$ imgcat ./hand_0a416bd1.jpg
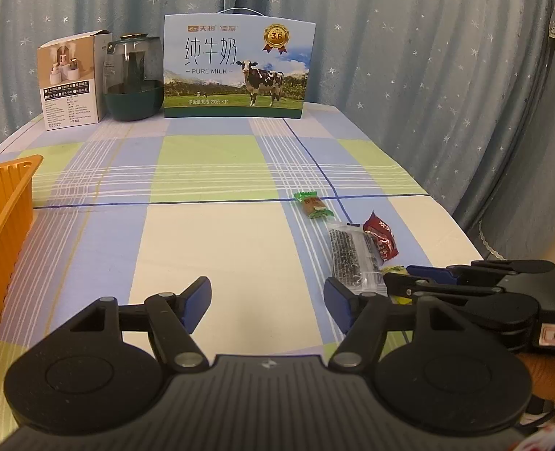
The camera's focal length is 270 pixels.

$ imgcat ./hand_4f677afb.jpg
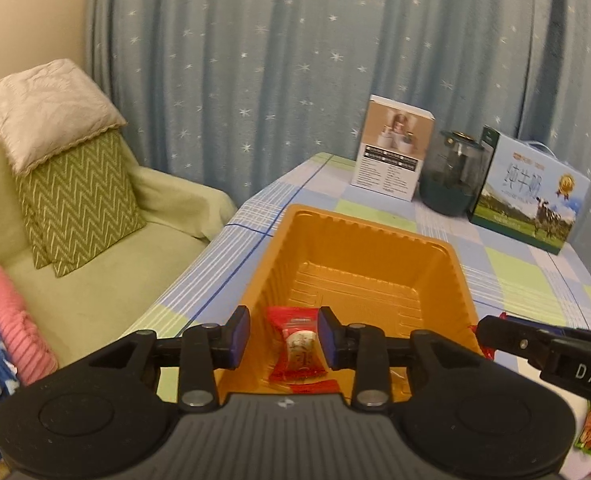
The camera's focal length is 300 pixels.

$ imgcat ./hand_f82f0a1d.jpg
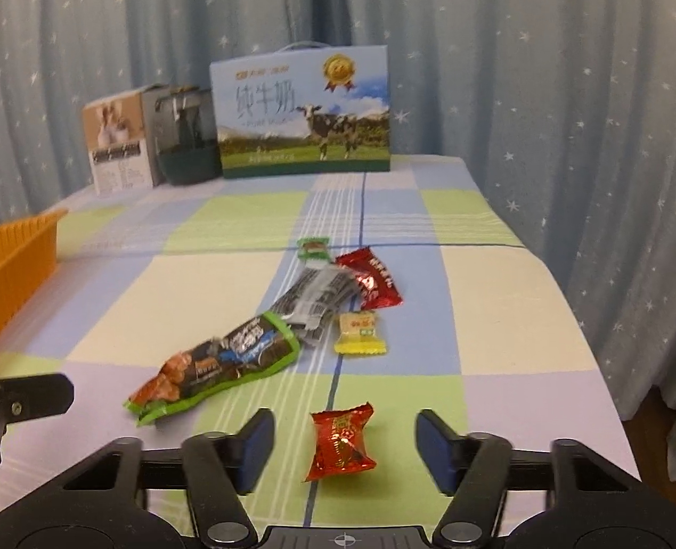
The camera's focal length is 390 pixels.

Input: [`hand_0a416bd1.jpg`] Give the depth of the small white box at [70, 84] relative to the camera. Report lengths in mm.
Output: 343
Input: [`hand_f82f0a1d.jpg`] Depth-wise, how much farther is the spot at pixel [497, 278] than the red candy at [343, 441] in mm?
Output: 150
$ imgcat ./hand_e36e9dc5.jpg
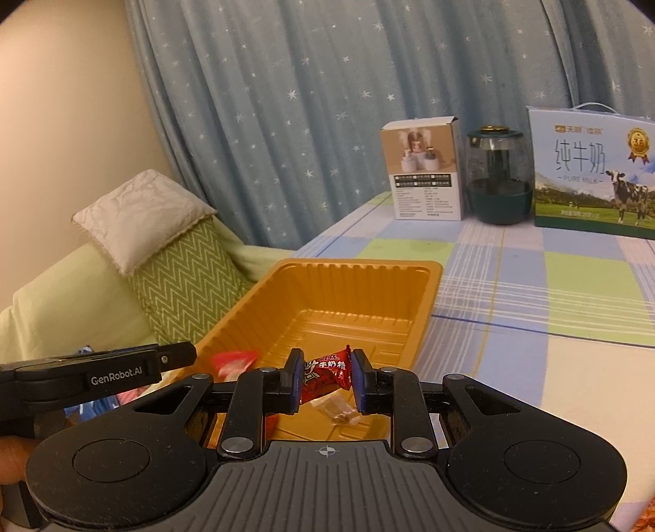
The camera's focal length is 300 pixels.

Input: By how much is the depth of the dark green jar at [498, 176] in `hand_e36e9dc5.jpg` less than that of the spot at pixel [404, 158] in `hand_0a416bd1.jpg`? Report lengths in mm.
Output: 549
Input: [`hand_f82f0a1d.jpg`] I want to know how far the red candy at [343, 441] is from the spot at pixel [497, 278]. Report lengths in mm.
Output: 213
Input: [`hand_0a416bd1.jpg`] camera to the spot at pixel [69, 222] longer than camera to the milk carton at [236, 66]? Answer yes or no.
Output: No.
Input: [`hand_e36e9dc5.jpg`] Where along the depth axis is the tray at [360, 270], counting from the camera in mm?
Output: 346
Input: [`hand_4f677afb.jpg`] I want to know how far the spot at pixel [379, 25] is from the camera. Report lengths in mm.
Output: 587
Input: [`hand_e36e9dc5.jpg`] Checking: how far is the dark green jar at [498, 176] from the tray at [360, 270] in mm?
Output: 295
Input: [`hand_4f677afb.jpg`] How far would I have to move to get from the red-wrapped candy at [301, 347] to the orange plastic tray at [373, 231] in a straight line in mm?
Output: 178
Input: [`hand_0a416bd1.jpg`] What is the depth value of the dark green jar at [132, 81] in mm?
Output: 386
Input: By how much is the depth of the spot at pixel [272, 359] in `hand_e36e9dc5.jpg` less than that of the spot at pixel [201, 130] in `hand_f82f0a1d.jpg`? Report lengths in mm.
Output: 267
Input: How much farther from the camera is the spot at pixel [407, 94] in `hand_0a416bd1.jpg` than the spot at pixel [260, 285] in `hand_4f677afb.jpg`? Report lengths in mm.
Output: 518
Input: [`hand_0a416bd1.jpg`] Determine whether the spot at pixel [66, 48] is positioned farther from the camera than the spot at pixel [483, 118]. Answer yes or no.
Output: No.
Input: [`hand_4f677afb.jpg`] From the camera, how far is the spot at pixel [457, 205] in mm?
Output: 538
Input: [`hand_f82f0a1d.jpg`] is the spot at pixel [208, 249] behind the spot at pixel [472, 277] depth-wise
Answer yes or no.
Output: Yes.
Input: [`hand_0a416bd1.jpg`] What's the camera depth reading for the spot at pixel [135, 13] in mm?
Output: 463
